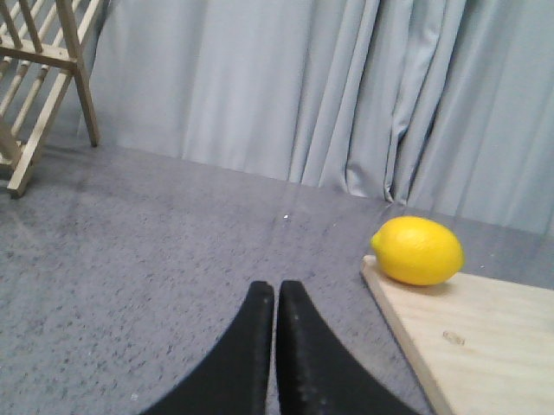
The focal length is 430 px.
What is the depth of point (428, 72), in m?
0.736
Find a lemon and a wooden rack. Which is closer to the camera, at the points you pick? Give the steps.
Lemon: pixel (419, 250), depth ≈ 39.2 cm
Wooden rack: pixel (39, 78), depth ≈ 54.2 cm
Comparison: 39.2 < 54.2
Closer: lemon
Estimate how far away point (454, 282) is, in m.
0.456
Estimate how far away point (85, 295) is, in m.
0.323
